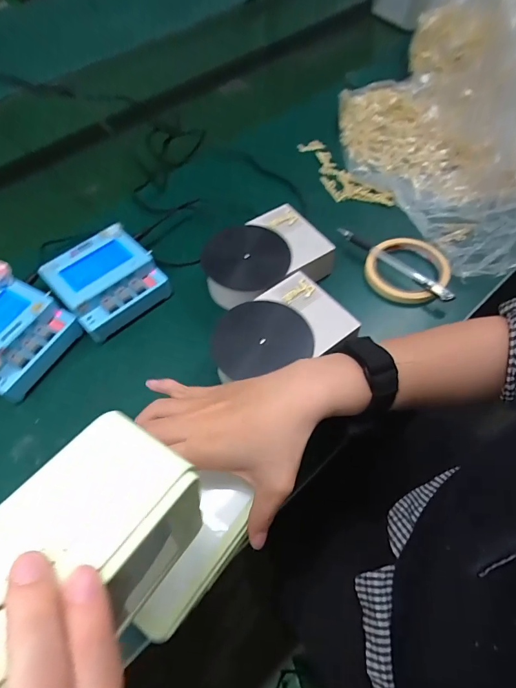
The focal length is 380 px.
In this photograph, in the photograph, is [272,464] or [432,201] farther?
[432,201]

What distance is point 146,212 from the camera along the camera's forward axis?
531mm

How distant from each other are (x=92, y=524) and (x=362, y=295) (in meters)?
0.390

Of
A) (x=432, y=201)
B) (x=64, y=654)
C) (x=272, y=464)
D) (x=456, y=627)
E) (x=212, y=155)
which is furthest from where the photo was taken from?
(x=212, y=155)

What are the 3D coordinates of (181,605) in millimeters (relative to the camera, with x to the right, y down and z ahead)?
(-53, 180, 257)

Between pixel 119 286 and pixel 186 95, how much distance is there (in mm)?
645

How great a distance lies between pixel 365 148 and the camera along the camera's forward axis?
59.9 cm

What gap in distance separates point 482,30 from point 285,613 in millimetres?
1202

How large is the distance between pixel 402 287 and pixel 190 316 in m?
0.247

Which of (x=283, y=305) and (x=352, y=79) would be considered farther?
(x=352, y=79)

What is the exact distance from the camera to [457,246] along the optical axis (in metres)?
0.479

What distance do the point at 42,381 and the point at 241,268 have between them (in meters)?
0.242

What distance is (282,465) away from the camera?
0.259 metres

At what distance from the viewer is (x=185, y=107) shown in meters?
0.895

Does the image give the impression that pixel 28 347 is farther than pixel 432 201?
No

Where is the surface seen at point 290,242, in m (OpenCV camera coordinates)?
(0.038, -0.117, 0.446)

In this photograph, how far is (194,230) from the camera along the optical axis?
0.511m

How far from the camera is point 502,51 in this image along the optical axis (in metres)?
0.550

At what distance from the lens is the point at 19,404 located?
1.258 ft

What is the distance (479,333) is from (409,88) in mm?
474

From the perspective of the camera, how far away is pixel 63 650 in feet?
0.383

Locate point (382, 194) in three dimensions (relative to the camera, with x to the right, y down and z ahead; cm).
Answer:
(17.2, -20.7, 53.8)

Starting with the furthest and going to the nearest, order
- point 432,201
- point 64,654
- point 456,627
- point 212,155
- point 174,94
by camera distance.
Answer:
point 174,94
point 212,155
point 432,201
point 456,627
point 64,654
